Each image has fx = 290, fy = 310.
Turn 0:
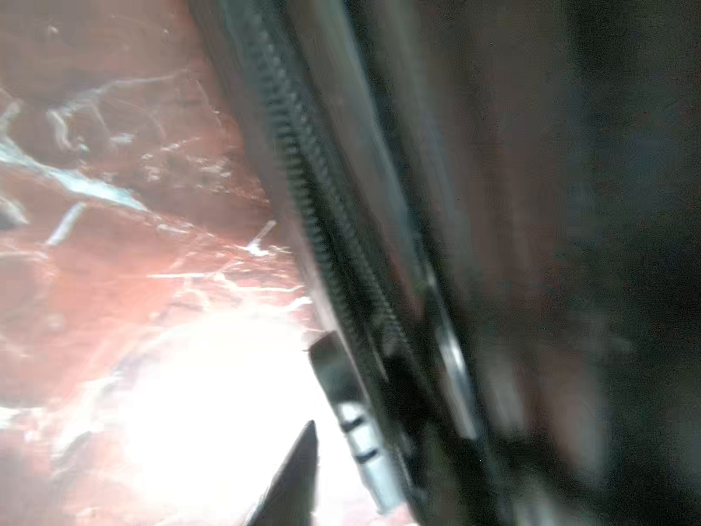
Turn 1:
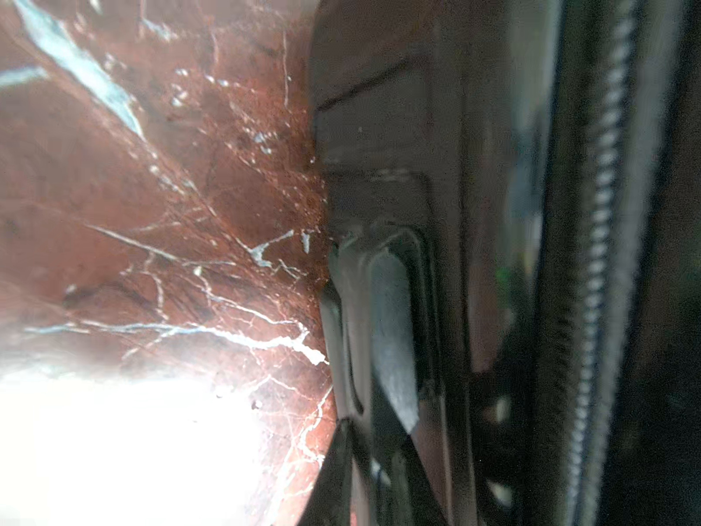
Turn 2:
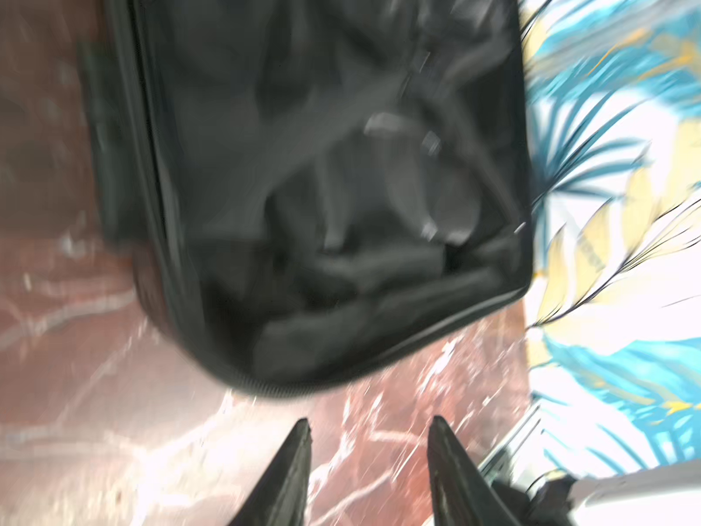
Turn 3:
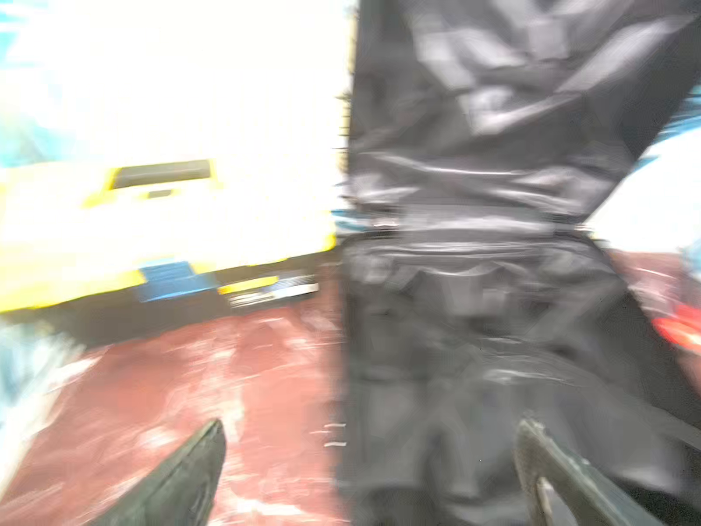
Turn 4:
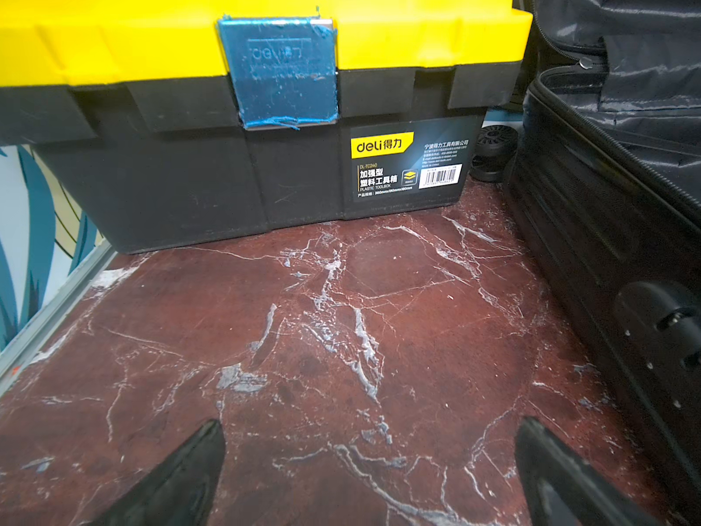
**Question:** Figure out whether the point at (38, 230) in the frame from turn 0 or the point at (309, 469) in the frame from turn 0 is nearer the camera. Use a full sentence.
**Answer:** When the point at (309, 469) in the frame from turn 0 and the point at (38, 230) in the frame from turn 0 are compared by distance to the camera, the closer is the point at (309, 469) in the frame from turn 0.

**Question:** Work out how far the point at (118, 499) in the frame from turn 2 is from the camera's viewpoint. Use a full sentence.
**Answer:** The estimated depth of the point at (118, 499) in the frame from turn 2 from the camera is 18.5 cm.

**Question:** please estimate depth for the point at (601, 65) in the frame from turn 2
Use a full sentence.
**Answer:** The depth at the point at (601, 65) in the frame from turn 2 is 58.4 cm.

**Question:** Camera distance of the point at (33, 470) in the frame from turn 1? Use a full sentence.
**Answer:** From where the picture was taken, the point at (33, 470) in the frame from turn 1 is about 10.0 cm away.

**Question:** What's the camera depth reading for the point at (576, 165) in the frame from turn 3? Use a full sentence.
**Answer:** As far as I can tell, the point at (576, 165) in the frame from turn 3 is 41.4 cm from the camera.

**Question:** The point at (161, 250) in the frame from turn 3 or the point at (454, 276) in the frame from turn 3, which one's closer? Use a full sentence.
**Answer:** Of the point at (454, 276) in the frame from turn 3 and the point at (161, 250) in the frame from turn 3, the one in front from the camera's view is the point at (161, 250) in the frame from turn 3.

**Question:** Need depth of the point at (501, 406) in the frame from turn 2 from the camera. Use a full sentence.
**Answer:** The picture puts the point at (501, 406) in the frame from turn 2 at a depth of 54.4 cm.

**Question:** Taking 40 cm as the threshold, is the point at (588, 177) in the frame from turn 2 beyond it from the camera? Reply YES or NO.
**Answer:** YES

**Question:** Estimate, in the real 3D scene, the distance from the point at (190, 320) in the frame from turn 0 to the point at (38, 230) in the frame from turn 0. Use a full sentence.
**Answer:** Measured in 3D, the distance from the point at (190, 320) in the frame from turn 0 to the point at (38, 230) in the frame from turn 0 is 7.1 cm.

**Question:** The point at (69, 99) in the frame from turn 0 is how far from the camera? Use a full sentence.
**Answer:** The picture puts the point at (69, 99) in the frame from turn 0 at a depth of 13.7 cm.

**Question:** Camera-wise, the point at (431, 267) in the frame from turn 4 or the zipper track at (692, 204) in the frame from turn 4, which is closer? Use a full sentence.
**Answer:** Of the two, the point at (431, 267) in the frame from turn 4 and the zipper track at (692, 204) in the frame from turn 4, the one nearest the camera is the zipper track at (692, 204) in the frame from turn 4.

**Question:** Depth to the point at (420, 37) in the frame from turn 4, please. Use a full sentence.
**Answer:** The point at (420, 37) in the frame from turn 4 lies at roughly 18.5 cm from the camera.

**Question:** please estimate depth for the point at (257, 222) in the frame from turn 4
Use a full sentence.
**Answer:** From where the picture was taken, the point at (257, 222) in the frame from turn 4 is about 27.1 cm away.

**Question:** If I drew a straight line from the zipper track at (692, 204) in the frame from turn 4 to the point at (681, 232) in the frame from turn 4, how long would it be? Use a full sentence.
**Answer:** The estimated distance from the point at (681, 232) in the frame from turn 4 to the zipper track at (692, 204) in the frame from turn 4 is 1.2 cm.

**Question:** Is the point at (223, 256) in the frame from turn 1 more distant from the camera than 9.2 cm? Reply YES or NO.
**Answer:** YES

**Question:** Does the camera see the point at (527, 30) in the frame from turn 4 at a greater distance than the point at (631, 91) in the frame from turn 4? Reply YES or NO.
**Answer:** NO

